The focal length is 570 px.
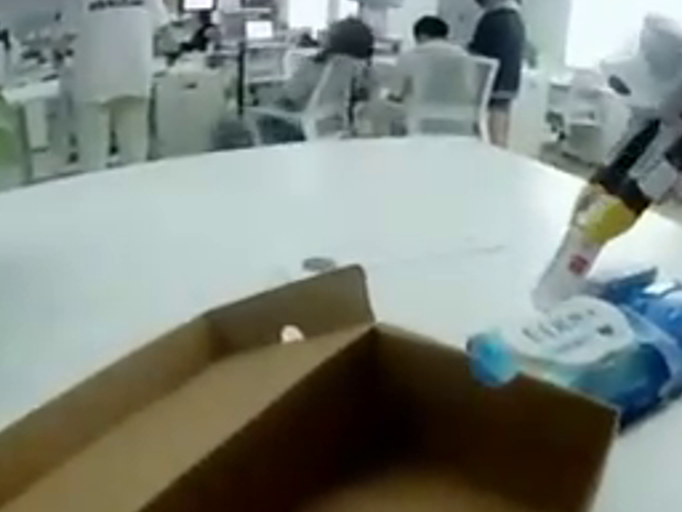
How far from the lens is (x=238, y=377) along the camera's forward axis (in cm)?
33.8

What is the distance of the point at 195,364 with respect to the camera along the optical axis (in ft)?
1.32

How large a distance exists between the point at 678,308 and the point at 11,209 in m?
0.95

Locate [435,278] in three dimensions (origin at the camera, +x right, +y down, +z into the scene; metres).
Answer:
(0.101, 0.023, 0.604)

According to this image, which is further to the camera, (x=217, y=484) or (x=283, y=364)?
(x=283, y=364)

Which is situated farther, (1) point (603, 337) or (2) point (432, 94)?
(2) point (432, 94)

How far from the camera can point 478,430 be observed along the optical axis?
0.31 meters

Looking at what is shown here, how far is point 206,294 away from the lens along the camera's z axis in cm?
55.1

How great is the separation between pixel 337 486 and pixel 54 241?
0.56m

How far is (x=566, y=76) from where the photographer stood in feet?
15.85

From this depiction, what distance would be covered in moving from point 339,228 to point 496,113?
10.545ft

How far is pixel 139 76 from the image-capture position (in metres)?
2.61

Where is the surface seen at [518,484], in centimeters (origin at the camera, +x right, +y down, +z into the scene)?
(10.6, 13.2, 30.3)

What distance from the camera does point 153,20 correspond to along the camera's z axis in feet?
8.46

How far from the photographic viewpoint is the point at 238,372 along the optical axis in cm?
35.6

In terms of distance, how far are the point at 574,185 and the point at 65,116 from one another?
2587 millimetres

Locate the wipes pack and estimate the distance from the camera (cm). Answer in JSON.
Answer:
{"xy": [608, 342], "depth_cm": 36.8}

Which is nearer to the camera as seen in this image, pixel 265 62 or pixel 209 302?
pixel 209 302
